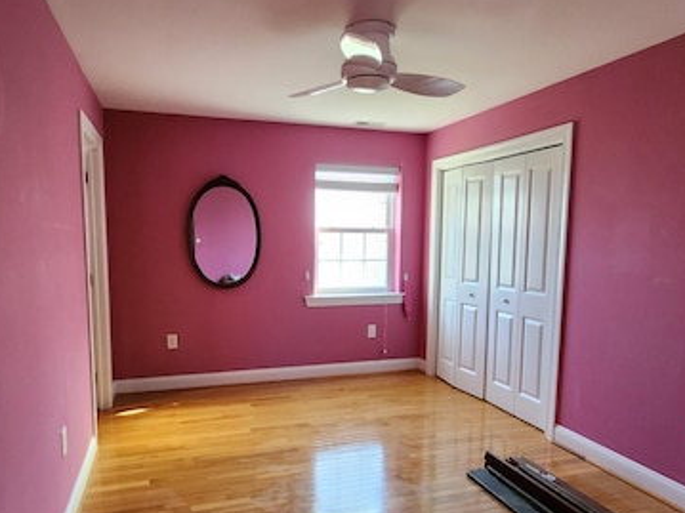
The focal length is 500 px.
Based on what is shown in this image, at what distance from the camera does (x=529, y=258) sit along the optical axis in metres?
3.67

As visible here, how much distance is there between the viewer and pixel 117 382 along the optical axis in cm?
406

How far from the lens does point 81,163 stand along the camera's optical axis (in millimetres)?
2875

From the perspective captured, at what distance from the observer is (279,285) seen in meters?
4.56

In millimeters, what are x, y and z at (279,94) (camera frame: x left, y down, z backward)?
(456, -1112, -3579)

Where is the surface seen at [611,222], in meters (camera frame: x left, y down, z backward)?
(-1.55, -0.18, -3.06)

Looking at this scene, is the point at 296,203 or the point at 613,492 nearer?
the point at 613,492

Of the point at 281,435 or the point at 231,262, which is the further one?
the point at 231,262

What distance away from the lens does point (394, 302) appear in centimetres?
497

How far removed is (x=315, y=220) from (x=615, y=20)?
276 cm

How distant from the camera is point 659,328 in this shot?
109 inches

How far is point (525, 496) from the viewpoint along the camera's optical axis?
2.60 metres

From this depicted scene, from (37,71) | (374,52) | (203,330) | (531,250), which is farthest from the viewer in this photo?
(203,330)

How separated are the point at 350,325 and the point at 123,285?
82.1 inches

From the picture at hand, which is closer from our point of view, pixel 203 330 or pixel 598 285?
pixel 598 285

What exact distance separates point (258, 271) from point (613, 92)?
291 cm

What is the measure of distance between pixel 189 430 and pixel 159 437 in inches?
8.5

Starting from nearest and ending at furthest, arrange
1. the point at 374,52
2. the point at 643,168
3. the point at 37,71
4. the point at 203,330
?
the point at 37,71 < the point at 374,52 < the point at 643,168 < the point at 203,330

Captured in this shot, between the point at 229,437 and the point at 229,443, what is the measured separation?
0.09 m

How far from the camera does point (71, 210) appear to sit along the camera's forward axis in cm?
261

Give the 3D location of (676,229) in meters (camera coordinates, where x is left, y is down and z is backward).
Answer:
(-1.69, -0.12, -2.70)

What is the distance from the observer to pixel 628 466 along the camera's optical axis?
2.87 metres

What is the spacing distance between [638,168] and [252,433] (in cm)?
282
